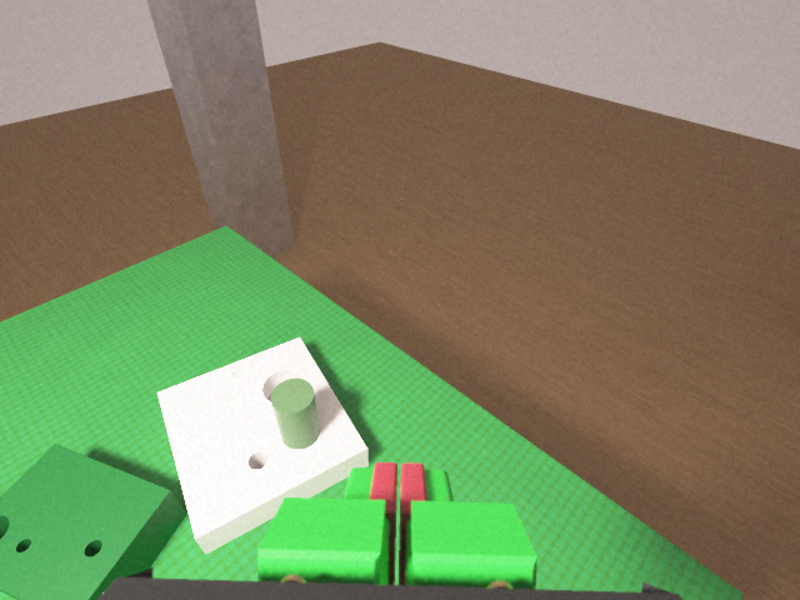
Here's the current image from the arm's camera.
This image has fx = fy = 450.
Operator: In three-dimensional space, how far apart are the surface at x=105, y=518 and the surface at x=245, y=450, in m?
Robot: 0.13
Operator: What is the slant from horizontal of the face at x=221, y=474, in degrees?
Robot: 0
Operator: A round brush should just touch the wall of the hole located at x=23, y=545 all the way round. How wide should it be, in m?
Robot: 0.01
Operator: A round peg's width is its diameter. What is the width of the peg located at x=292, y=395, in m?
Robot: 0.04
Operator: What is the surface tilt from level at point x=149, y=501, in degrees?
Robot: 0
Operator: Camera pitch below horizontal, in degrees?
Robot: 42
